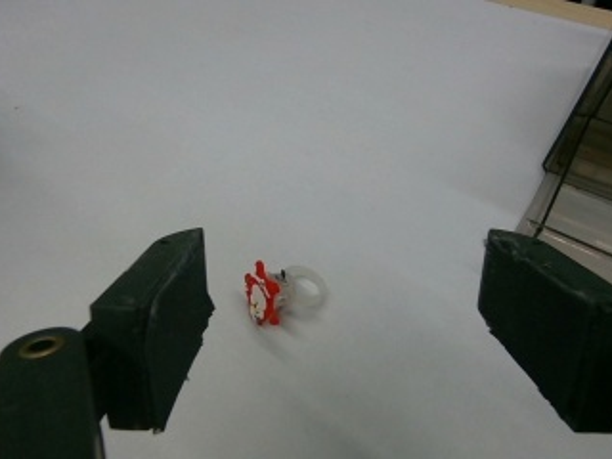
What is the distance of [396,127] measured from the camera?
0.26m

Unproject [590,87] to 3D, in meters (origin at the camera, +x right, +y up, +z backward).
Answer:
(0.133, 0.067, -0.193)

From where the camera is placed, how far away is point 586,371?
6.6 cm

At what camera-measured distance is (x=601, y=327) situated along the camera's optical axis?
0.06 m

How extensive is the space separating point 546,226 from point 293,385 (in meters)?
0.15

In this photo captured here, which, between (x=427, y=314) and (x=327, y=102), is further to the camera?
(x=327, y=102)

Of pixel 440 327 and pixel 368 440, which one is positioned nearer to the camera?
pixel 368 440

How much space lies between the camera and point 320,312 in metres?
0.18

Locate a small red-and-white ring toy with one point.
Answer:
[272,293]

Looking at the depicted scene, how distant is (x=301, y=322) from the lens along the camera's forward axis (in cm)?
17.7

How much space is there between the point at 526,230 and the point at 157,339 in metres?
0.19

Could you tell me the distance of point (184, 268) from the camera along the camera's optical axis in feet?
0.26

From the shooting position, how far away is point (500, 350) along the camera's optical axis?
0.17 meters

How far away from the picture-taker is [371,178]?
0.23m

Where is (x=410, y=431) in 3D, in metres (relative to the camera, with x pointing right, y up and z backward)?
(0.038, -0.073, -0.149)

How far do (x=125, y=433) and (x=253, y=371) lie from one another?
0.05m

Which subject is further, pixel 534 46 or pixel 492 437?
pixel 534 46
